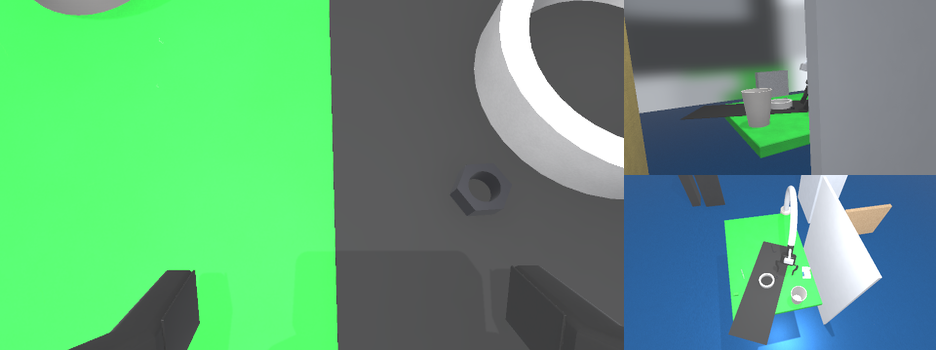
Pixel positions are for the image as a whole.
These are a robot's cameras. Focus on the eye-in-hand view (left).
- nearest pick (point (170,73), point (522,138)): point (522,138)
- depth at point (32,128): 0.159 m
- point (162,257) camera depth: 0.143 m
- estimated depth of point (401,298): 0.136 m
